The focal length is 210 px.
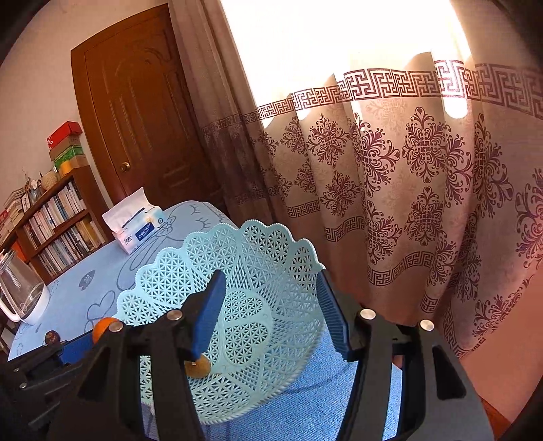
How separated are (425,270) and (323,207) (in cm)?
34.3

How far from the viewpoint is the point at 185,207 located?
500mm

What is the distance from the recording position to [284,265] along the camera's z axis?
0.211m

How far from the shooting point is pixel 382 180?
309 mm

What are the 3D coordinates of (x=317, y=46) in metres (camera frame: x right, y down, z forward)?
(0.126, -0.463, 0.392)

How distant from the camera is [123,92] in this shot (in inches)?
36.50

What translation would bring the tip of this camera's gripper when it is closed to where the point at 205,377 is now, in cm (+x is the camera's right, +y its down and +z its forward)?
(-5.7, 10.0, 1.1)

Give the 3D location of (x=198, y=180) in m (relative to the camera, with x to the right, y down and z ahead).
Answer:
(-0.487, -0.284, 1.359)

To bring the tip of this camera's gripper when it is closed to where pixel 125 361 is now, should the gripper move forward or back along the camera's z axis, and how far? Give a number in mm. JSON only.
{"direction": "back", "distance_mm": 80}

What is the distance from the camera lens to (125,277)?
30.4 centimetres

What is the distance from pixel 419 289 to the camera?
1.455 ft

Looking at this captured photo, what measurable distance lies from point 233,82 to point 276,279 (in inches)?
38.22

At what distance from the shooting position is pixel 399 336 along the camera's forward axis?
64 millimetres

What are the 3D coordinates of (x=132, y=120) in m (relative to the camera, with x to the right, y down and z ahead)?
(-0.901, -0.668, 1.037)

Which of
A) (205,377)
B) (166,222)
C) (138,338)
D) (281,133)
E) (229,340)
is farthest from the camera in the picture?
(281,133)

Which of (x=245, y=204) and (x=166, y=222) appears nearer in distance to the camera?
(x=166, y=222)

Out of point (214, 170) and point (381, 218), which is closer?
point (381, 218)

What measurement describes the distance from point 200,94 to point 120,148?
696 mm

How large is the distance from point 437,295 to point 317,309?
31.8 cm

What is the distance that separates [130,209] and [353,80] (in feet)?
1.701

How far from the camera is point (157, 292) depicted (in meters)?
0.212

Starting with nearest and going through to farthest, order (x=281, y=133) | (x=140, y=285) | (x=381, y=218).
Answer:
(x=140, y=285)
(x=381, y=218)
(x=281, y=133)

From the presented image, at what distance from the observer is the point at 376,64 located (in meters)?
0.216

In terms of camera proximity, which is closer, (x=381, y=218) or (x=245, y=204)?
(x=381, y=218)

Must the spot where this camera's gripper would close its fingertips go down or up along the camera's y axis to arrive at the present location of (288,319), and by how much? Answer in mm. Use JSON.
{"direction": "down", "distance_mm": 50}

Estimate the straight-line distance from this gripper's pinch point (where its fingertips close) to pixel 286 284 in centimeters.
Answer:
7.8

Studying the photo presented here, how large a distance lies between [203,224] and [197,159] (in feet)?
3.529
